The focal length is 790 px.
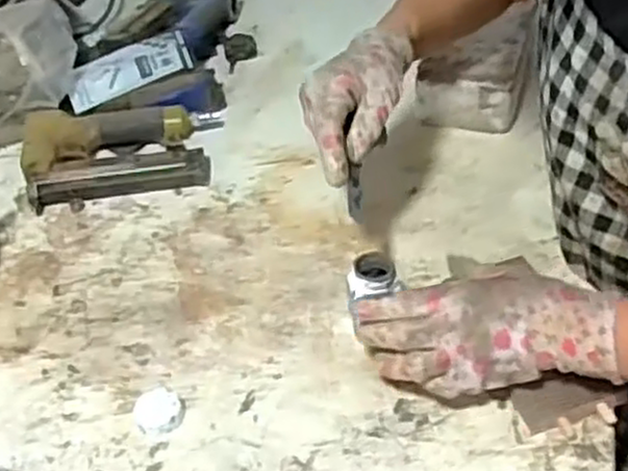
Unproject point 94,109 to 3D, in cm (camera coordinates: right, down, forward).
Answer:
(-25.1, -14.4, 90.7)

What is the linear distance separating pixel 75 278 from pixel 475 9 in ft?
1.46

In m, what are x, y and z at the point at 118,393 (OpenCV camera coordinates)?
(-0.155, 0.126, 0.627)

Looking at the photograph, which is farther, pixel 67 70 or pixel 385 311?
pixel 67 70

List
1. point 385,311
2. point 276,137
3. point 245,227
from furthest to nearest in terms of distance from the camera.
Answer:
point 276,137 > point 245,227 > point 385,311

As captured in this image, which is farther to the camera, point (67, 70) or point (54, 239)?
point (67, 70)

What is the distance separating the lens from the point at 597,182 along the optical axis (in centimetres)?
59.6

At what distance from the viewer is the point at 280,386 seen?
61.9 centimetres

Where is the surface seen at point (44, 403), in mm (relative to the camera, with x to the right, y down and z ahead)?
(-213, 133, 625)

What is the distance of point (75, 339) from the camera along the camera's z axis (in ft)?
2.21

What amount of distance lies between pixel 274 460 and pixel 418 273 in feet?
0.72

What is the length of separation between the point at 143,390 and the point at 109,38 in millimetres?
527

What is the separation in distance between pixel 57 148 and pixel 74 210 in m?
0.08

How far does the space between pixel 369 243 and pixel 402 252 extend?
32 millimetres

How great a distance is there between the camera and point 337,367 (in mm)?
623

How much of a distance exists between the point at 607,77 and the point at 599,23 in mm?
38

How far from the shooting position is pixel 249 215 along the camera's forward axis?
777 mm

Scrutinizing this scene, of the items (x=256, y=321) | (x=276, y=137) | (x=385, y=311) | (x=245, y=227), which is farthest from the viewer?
(x=276, y=137)

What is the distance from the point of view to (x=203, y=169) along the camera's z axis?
816mm

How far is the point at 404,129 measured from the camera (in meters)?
0.90

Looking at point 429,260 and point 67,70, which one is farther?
point 67,70

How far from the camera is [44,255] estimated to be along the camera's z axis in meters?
0.76

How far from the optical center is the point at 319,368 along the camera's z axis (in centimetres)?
62.6
